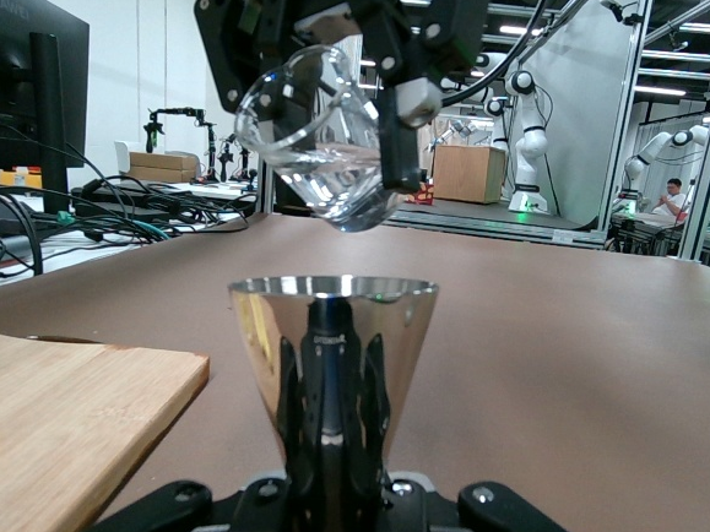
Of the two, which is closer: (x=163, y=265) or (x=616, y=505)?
(x=616, y=505)

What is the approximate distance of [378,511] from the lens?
106 millimetres

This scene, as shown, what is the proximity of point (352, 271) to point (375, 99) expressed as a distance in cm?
48.6

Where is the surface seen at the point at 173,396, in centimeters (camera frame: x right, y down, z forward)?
(-11.1, 8.0, 29.5)

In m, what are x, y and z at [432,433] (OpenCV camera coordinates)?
(0.050, 0.109, 0.304)

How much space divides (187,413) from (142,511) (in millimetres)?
210

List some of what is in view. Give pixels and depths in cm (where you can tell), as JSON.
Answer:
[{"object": "glass", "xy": [314, 140]}, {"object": "shiny steel cone cup", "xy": [332, 329], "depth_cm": 9.4}]

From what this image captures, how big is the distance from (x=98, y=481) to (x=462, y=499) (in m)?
0.181

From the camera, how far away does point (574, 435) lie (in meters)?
0.315

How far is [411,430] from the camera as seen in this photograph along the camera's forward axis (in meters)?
0.306

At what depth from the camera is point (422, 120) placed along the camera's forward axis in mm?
240

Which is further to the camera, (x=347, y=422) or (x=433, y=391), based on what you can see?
(x=433, y=391)

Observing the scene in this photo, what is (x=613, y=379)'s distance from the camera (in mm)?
415

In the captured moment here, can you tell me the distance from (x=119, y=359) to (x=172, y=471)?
4.65 inches

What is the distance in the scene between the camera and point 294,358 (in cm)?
9.7

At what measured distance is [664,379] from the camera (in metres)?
0.425

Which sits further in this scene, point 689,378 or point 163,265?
point 163,265

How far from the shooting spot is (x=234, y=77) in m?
0.277
